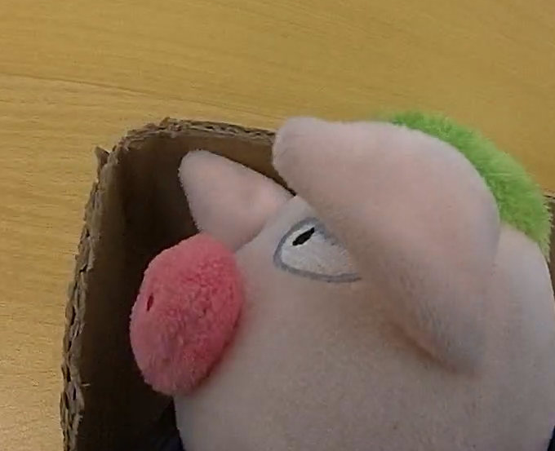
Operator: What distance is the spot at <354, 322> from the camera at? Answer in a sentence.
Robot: The z-distance from the camera to the spot at <354, 322> is 85 millimeters.
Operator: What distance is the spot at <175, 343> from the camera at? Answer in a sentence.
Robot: The z-distance from the camera to the spot at <175, 343> is 88 millimeters.
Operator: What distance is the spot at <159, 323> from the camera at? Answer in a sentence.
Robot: The z-distance from the camera to the spot at <159, 323> is 89 millimeters.
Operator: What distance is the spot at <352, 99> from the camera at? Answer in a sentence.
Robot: The z-distance from the camera to the spot at <352, 99> is 276 millimeters.
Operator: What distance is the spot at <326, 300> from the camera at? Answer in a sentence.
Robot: The z-distance from the camera to the spot at <326, 300> is 87 millimeters.
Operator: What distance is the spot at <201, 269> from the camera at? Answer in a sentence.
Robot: The z-distance from the camera to the spot at <201, 269> is 93 millimeters.
